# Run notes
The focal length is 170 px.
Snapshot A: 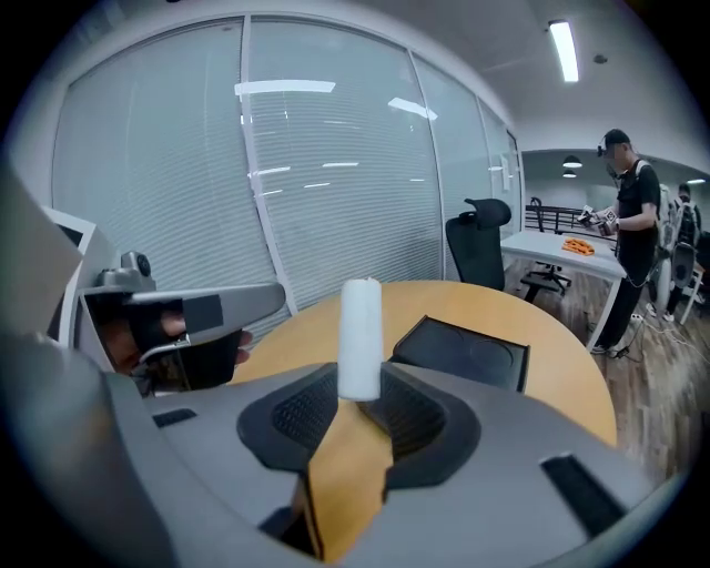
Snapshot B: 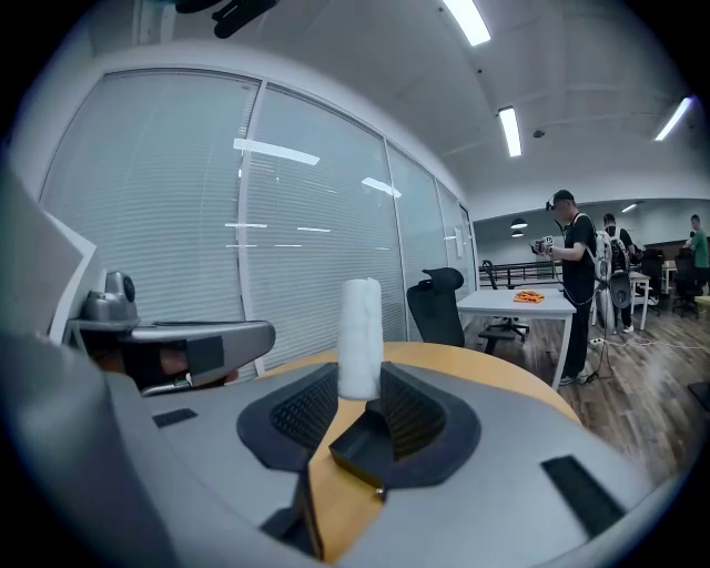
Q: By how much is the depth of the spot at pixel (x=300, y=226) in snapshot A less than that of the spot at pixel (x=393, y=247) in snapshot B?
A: 60.5 cm.
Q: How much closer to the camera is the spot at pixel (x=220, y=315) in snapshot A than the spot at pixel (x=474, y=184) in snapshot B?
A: 318.4 cm.
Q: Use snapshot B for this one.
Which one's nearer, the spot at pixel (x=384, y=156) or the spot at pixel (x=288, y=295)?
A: The spot at pixel (x=288, y=295).
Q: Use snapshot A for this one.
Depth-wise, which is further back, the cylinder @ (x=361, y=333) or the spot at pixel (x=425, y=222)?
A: The spot at pixel (x=425, y=222).
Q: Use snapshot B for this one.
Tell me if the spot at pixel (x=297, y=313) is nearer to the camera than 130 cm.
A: Yes.
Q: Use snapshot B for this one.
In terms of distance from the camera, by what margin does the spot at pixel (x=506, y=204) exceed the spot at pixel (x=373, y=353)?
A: 282.4 cm.
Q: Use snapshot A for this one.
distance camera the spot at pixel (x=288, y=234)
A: 64.9 cm.
